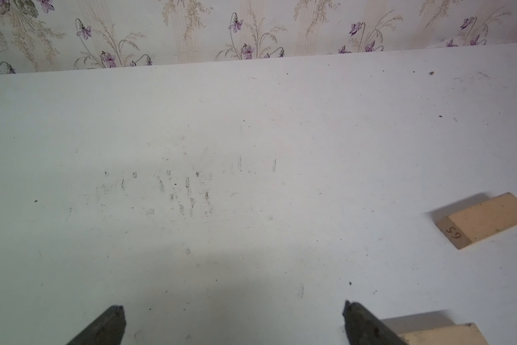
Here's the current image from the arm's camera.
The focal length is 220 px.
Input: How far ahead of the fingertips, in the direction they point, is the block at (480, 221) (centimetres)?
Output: About 9.1 centimetres along the axis.
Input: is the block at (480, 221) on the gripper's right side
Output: Yes
